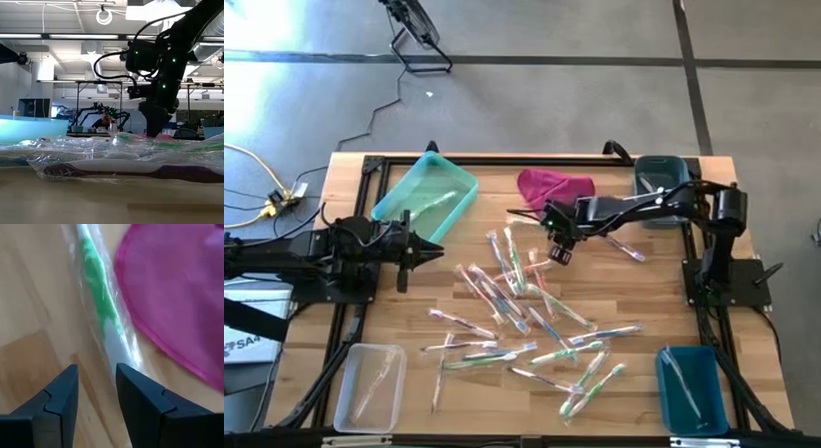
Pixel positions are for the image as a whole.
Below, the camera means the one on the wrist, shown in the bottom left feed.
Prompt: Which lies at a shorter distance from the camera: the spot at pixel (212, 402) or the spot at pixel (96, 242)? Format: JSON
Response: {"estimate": "spot at pixel (96, 242)"}

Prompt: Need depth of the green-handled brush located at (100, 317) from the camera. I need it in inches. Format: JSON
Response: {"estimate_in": 4.8}

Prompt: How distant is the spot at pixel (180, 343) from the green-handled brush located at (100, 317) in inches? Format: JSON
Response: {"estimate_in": 2.2}

